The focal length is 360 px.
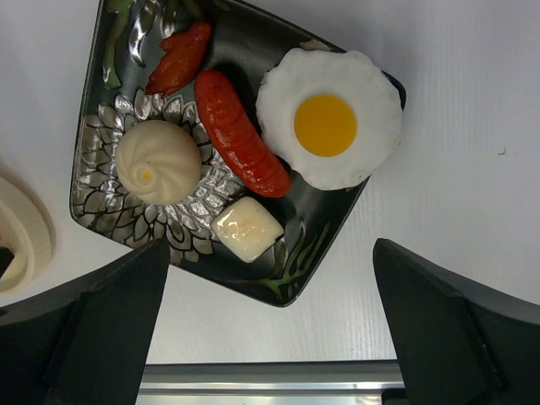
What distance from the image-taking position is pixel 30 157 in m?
0.293

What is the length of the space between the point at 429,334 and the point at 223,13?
0.197 m

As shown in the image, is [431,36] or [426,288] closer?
[426,288]

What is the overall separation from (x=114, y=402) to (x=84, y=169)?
0.203m

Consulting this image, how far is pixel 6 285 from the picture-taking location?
13.14 inches

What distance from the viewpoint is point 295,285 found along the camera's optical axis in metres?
0.278

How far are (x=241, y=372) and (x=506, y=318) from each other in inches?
13.48

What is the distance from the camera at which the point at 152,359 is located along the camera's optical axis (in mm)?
373

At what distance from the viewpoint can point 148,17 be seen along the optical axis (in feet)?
0.709

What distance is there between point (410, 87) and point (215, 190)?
0.153m

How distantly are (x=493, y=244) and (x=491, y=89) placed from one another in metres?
0.114

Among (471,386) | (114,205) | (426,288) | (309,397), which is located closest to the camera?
(471,386)

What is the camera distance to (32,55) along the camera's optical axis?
0.257 meters

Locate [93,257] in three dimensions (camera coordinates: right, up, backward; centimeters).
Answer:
(-16.0, -5.0, -32.8)

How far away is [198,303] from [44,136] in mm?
190

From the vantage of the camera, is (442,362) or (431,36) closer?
(442,362)

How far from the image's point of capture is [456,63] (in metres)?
0.220

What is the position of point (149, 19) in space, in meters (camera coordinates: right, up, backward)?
(-0.073, 0.111, -0.217)

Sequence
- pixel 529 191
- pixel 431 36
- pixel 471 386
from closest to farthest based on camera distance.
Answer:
pixel 471 386
pixel 431 36
pixel 529 191

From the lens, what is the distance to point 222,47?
0.223 metres

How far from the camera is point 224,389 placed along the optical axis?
1.238ft

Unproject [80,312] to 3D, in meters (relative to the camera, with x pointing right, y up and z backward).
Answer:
(-0.044, -0.025, -0.084)

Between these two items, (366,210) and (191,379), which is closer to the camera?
(366,210)
